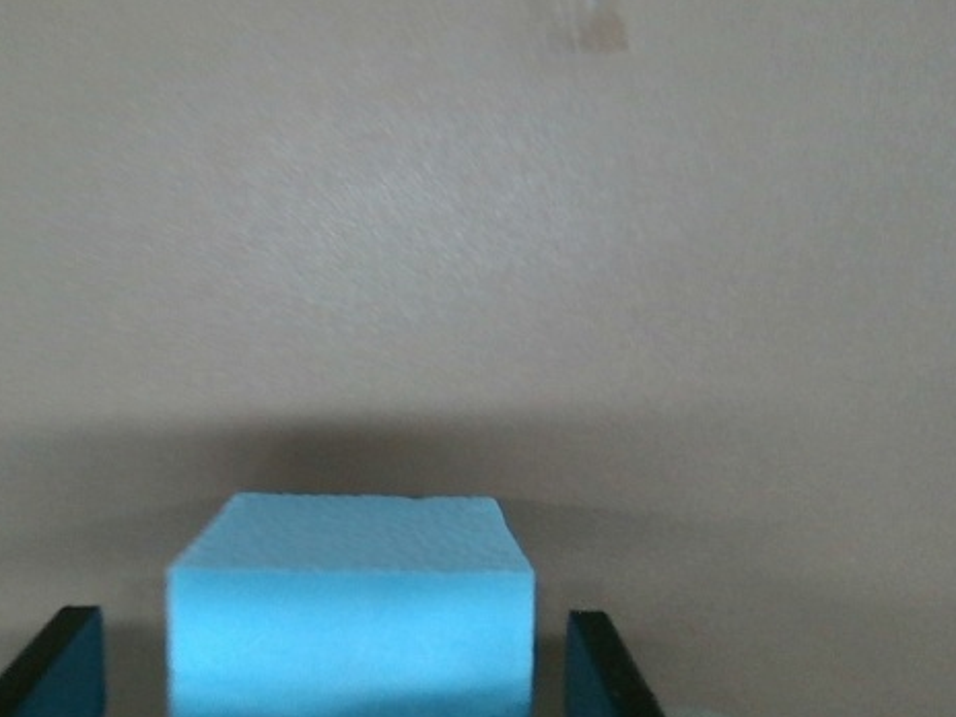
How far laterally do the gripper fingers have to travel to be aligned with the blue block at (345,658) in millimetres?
4 millimetres to the right

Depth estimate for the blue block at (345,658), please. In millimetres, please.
118 millimetres

